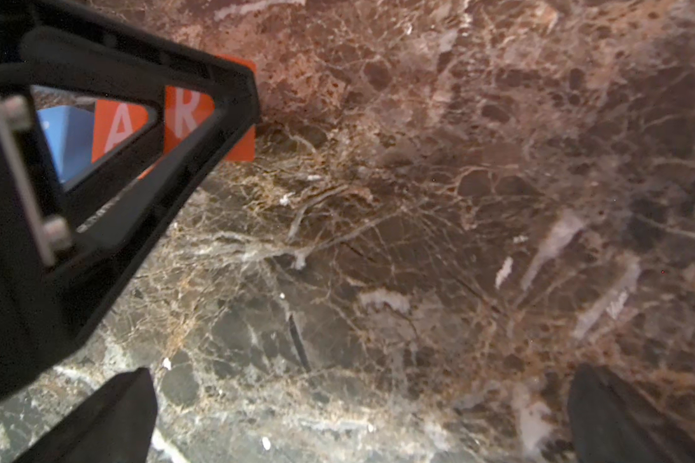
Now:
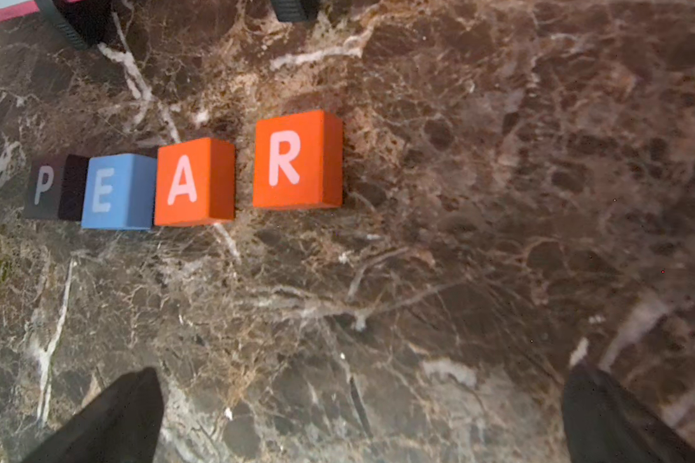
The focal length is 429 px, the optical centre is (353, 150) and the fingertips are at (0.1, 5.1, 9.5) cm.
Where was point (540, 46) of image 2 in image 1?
out of view
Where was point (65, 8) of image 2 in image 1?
out of view
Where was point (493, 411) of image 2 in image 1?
[425, 334]
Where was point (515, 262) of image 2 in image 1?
[447, 192]
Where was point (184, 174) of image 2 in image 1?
[122, 122]
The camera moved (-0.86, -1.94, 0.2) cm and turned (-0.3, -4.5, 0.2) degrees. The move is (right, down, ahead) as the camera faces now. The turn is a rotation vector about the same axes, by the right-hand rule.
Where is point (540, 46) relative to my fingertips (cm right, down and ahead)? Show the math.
In image 1: out of view, so can't triangulate
Estimated depth ≈ 13.1 cm
Right of the camera ≈ 5.7 cm
Down from the camera ≈ -3.0 cm
Offset = (right, down, depth) - fingertips = (5.7, -3.0, 13.1) - (0.1, 5.1, 9.5) = (5.6, -8.1, 3.6) cm
Between the fingers? no
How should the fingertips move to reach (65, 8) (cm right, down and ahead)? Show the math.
In image 1: out of view, so can't triangulate
Estimated depth ≈ 21.4 cm
Right of the camera ≈ -14.4 cm
Down from the camera ≈ -6.6 cm
Offset = (right, down, depth) - fingertips = (-14.4, -6.6, 21.4) - (0.1, 5.1, 9.5) = (-14.5, -11.7, 11.9) cm
Between the fingers? no
